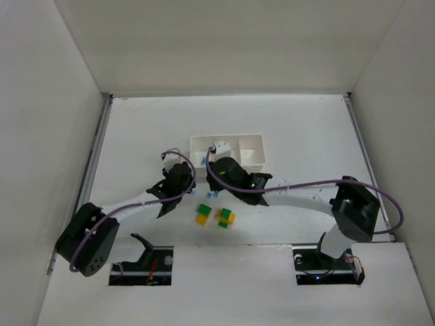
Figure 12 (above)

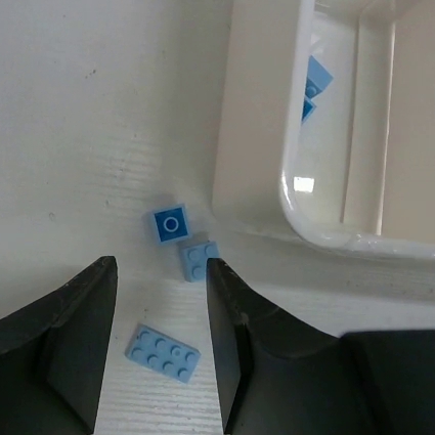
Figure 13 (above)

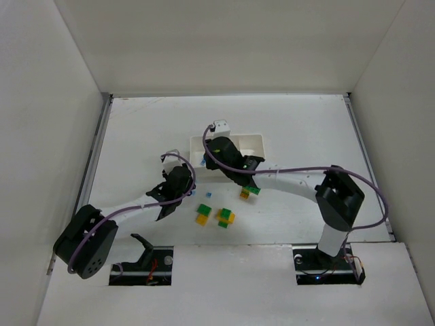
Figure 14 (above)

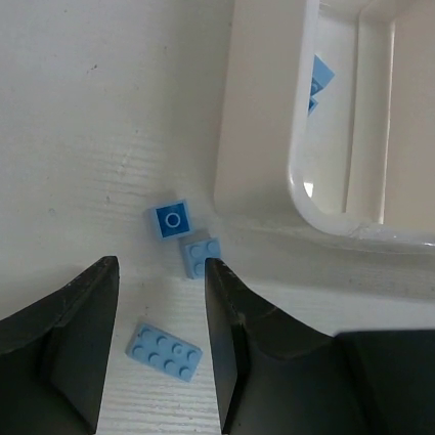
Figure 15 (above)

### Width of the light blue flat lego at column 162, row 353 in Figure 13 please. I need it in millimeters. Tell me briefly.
Close to 16 mm.

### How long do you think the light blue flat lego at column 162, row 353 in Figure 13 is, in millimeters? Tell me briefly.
around 34 mm

